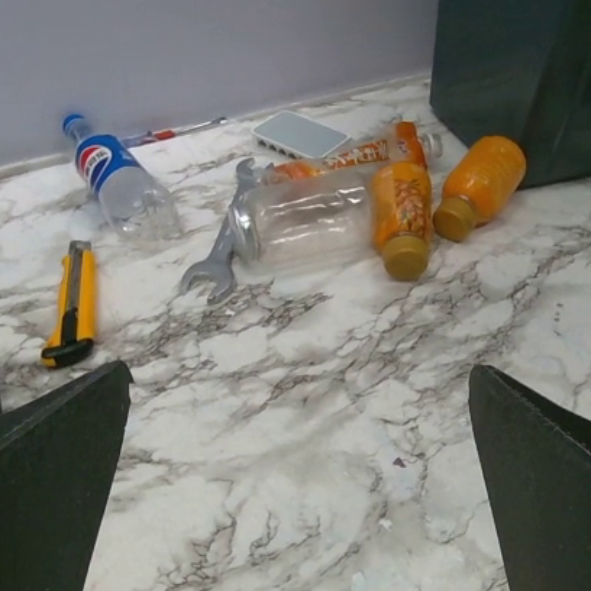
### Sweeping the cap at (404, 254) away from the bottle at (138, 204) means moving it which way in the image, right or left?
Right.

### Seen from the wrist camera, should the robot steer its gripper left or right to approach the cap at (404, 254)?
Right.

### After spinning the image half a turn, is the bottle at (138, 204) on the left-hand side?
No.

